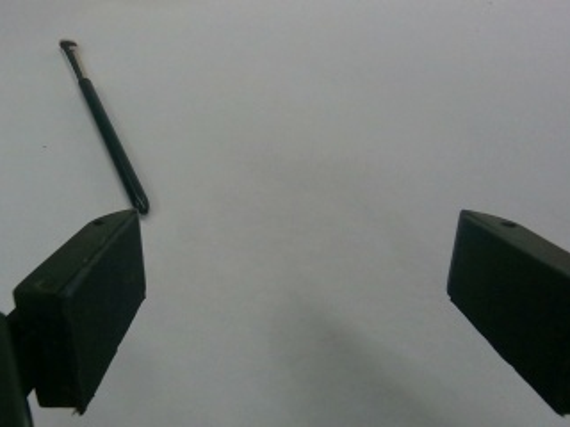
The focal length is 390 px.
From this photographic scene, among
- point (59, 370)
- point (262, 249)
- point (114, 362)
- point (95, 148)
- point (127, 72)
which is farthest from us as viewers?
point (127, 72)

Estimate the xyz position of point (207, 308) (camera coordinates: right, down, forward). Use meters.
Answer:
(-0.029, 0.036, 0.143)

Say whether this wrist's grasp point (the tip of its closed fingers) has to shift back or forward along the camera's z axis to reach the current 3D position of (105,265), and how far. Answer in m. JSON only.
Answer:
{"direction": "back", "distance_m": 0.037}

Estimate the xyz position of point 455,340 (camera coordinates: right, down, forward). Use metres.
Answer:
(0.059, 0.045, 0.139)

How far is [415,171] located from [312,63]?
95 millimetres

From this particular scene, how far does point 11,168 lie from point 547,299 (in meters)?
0.21

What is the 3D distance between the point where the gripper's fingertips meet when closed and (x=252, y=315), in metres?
0.04

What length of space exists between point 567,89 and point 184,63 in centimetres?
21.5

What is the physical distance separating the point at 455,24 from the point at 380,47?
0.189 ft

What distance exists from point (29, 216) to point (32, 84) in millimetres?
99

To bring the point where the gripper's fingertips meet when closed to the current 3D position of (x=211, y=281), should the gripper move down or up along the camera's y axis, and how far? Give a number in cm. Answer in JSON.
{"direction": "down", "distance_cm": 2.0}

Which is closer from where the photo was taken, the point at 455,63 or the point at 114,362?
the point at 114,362

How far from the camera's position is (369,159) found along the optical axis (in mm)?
187

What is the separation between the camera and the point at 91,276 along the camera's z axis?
6.9cm

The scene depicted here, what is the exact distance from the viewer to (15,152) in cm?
18.6

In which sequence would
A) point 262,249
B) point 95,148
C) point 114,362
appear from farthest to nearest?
1. point 95,148
2. point 262,249
3. point 114,362

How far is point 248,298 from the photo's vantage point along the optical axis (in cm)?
14.6

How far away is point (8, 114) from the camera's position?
20.1 cm

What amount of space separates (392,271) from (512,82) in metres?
0.14

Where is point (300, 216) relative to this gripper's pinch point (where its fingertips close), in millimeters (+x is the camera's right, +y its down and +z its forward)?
(5, -5, 55)

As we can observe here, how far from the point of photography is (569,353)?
0.227 ft

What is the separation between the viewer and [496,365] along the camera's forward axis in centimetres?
13.4

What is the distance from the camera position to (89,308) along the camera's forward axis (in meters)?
0.07

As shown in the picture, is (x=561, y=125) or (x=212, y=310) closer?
(x=212, y=310)

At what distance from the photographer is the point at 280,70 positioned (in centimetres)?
22.6

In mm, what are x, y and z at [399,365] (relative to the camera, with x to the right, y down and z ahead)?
(39, 52, 133)
